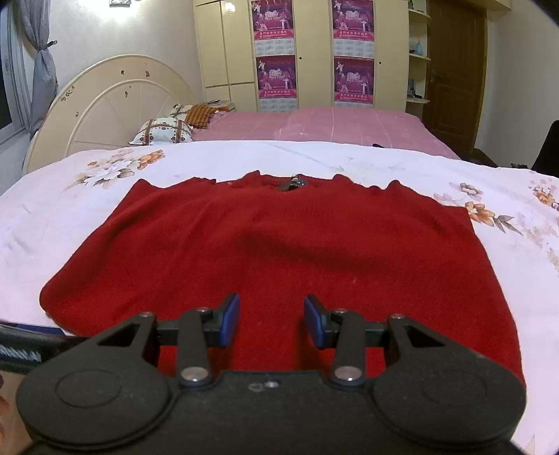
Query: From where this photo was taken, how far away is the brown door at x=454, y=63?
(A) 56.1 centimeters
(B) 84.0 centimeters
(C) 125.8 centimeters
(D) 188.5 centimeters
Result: (D)
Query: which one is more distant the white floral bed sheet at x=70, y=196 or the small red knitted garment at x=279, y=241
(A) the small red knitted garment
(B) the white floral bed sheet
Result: (B)
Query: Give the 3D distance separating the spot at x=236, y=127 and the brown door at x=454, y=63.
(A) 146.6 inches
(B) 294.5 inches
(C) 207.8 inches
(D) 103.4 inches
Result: (D)
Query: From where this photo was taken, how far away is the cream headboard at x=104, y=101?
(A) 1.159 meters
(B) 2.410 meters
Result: (A)
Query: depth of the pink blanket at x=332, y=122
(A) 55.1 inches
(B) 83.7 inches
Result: (A)
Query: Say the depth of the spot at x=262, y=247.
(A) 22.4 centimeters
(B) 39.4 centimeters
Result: (A)
